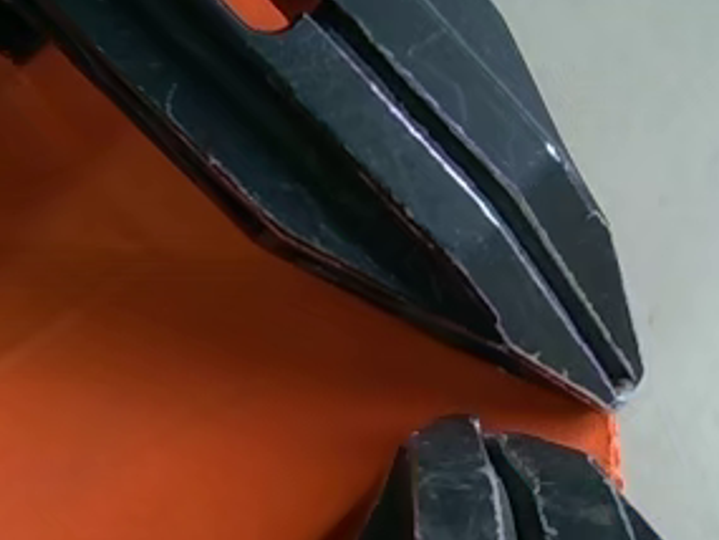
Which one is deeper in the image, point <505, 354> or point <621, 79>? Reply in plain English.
In this photo, of point <621, 79> and point <505, 354>, the more distant one is point <621, 79>.
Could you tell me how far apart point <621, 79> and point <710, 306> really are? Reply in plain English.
The distance separating point <621, 79> and point <710, 306> is roughly 0.033 meters.
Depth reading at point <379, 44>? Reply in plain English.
Point <379, 44> sits 0.094 meters from the camera.
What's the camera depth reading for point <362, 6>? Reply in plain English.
Relative to the camera, point <362, 6> sits at a depth of 0.094 meters.
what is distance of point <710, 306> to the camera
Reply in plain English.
The z-distance from the camera to point <710, 306> is 0.109 meters.
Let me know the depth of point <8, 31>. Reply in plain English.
The range from the camera to point <8, 31> is 0.111 meters.
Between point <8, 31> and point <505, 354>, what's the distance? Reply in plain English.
Straight-line distance, point <8, 31> to point <505, 354>: 0.064 meters.
